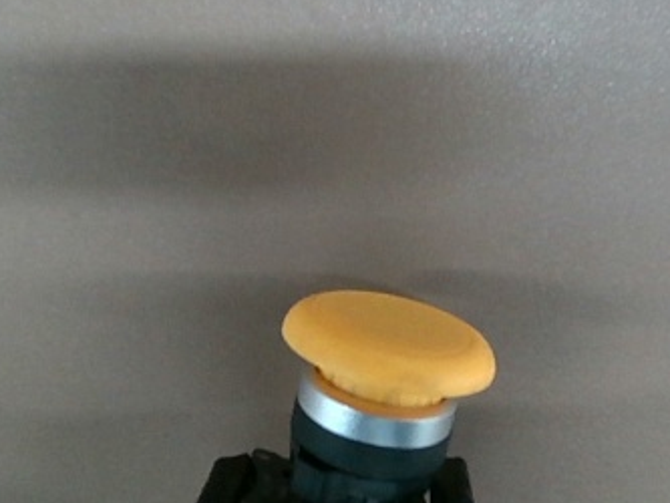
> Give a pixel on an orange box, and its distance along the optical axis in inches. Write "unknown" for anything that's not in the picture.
unknown
> Along the viewing direction, how far away is the surface at 483,182?
The surface at 483,182 sits about 6.6 inches away.
> How far off is the surface at 528,145 from whoever took this picture?
It's 6.5 inches away.
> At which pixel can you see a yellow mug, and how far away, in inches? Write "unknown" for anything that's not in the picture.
unknown
> Where in the image do you see the orange-yellow cap, and how far from the camera (in inches)? Write "unknown" for anything that's not in the picture.
387,345, 5.7 inches
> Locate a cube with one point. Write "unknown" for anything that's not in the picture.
unknown
